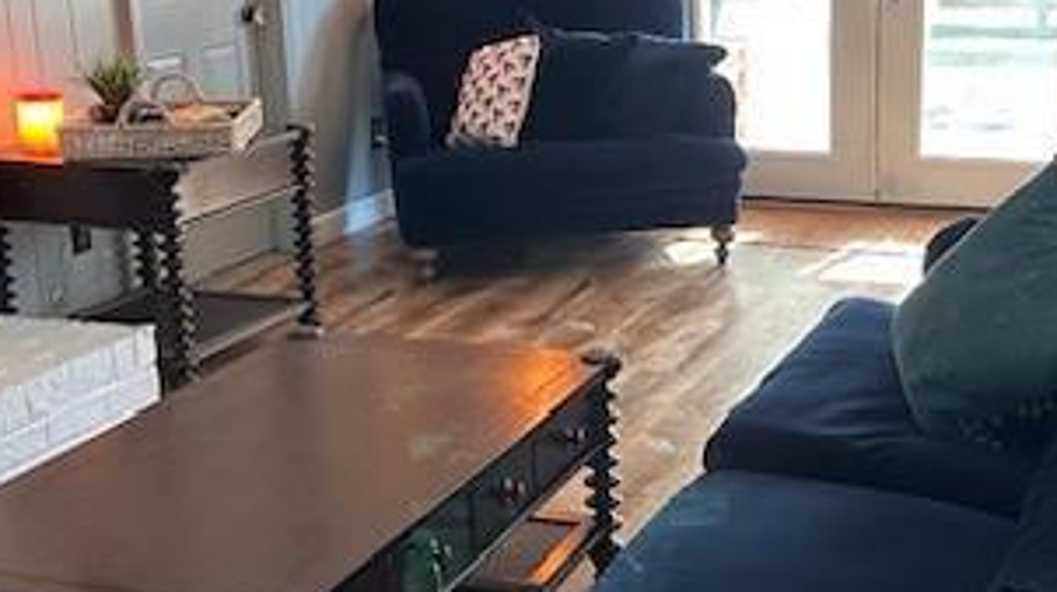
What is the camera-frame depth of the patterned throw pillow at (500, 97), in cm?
544.5
